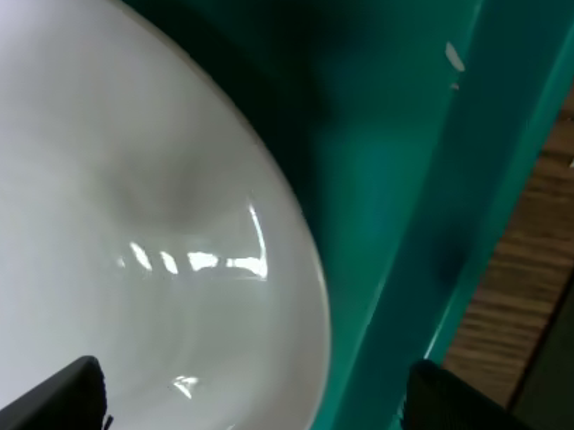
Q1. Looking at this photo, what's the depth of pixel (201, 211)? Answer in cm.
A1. 11.5

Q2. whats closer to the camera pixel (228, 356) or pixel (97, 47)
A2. pixel (97, 47)

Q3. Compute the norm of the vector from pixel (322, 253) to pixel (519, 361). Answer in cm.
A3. 6.9

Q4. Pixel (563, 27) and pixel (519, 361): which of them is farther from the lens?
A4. pixel (519, 361)

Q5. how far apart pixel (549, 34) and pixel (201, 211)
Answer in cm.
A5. 8.3

